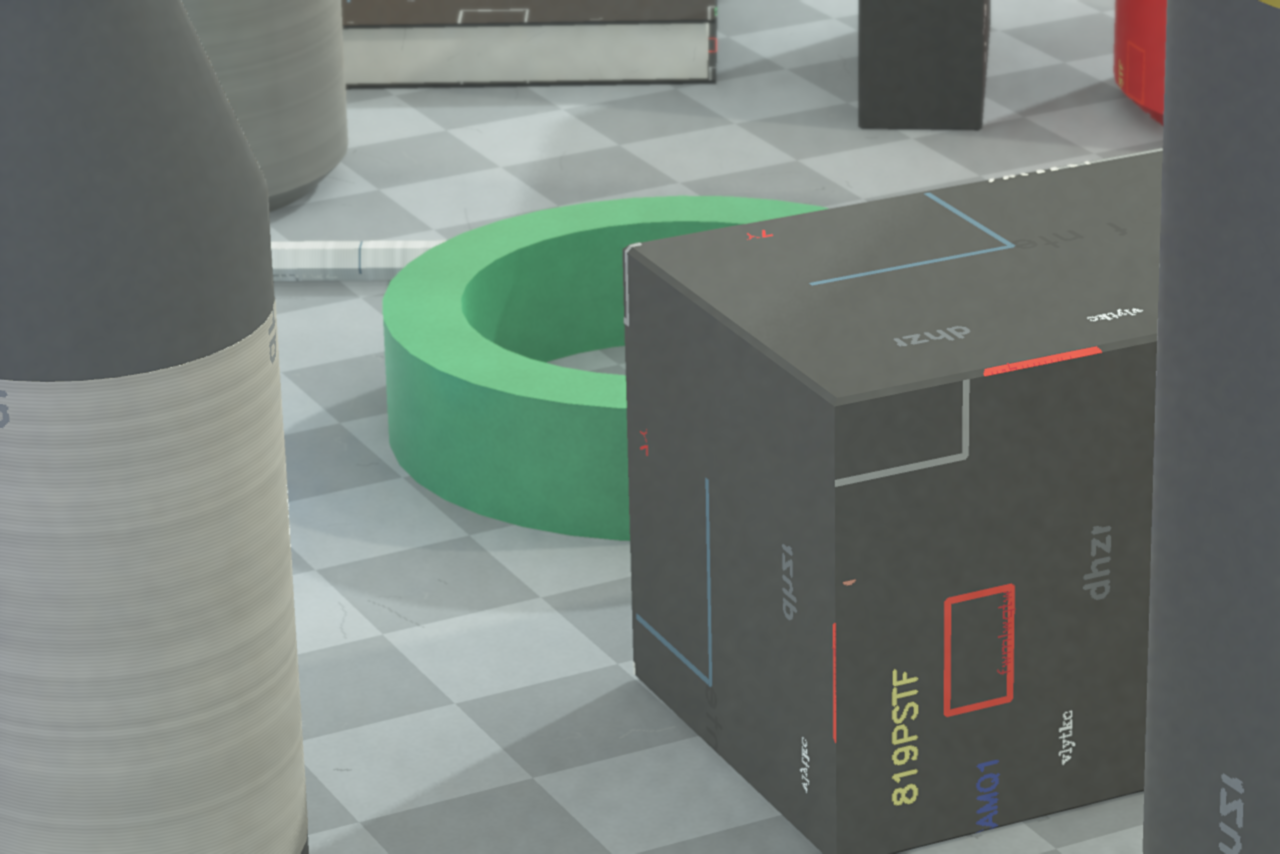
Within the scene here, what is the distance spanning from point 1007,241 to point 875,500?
0.063 m

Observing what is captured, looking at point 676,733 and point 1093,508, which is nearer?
point 1093,508

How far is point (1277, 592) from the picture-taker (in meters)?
0.440

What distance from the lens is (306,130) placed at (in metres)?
0.819

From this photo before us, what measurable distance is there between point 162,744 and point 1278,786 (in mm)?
150

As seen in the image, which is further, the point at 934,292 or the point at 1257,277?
the point at 934,292

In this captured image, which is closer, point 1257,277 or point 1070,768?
point 1257,277

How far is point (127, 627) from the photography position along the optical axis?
51.2 cm

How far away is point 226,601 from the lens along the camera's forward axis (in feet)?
1.698

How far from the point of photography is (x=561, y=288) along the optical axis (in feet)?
2.438

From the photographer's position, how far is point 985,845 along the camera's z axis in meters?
0.574

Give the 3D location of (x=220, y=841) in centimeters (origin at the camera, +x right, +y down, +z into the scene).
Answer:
(-5.5, 5.4, 52.9)

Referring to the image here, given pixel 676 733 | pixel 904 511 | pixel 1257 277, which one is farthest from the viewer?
pixel 676 733

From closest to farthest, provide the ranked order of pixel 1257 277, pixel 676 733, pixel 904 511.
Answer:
pixel 1257 277 < pixel 904 511 < pixel 676 733

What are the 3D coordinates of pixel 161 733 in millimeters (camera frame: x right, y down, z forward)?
(-61, 39, 519)

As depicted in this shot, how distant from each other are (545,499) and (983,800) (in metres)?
0.126

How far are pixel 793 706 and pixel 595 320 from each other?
190mm

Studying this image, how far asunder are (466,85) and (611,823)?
34.3 cm

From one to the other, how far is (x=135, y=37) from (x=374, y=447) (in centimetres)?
22.3

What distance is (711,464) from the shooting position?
58.2 centimetres

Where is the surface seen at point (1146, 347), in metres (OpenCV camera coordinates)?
(0.070, -0.011, 0.559)

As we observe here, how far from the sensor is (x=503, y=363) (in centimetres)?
68.2

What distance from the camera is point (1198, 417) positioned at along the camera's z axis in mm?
447
